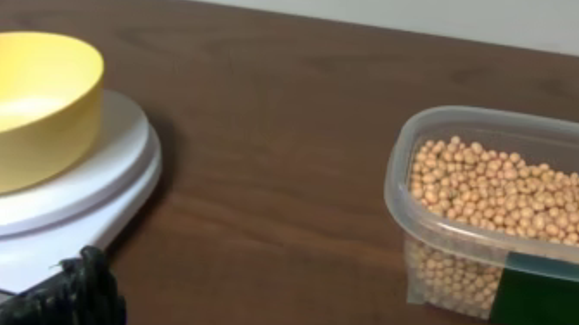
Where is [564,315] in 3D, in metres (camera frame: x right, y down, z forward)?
(0.133, 0.075, 0.261)

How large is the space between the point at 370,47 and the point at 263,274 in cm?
31.0

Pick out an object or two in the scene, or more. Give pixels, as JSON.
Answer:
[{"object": "clear plastic container", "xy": [412, 168]}]

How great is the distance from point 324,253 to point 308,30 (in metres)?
0.32

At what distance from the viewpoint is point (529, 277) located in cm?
25.1

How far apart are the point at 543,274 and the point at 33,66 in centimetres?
32.4

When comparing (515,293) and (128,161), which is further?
(128,161)

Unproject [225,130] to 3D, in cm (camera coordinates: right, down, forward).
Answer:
(-4.7, -2.5, 44.4)

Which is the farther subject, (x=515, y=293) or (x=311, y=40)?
(x=311, y=40)

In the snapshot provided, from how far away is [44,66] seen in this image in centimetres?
37.9

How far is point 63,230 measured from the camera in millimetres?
324

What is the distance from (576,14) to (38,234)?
50.3 centimetres

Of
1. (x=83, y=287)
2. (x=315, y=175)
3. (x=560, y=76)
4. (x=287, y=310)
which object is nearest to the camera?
(x=83, y=287)

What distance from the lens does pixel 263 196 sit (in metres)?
0.38

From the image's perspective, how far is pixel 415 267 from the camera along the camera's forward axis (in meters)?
0.29

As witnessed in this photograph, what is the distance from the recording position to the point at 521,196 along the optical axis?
0.29 meters

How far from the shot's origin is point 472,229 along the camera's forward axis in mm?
248

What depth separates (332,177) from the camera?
1.291 ft
